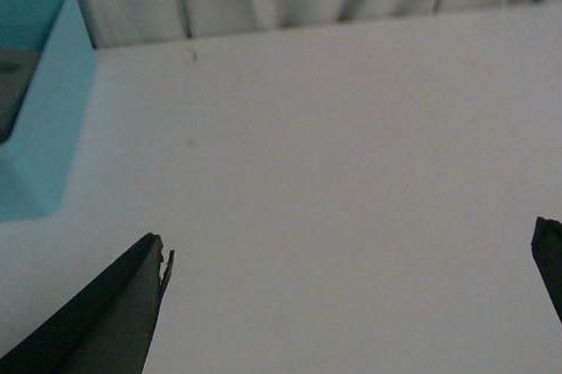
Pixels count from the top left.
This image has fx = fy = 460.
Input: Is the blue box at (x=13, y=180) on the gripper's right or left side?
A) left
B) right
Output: A) left
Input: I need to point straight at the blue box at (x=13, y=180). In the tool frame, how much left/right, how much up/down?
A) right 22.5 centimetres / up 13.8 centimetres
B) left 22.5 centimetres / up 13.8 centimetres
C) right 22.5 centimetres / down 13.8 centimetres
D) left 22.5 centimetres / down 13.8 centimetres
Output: D) left 22.5 centimetres / down 13.8 centimetres
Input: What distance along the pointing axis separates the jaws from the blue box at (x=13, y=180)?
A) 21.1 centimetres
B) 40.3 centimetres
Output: A) 21.1 centimetres
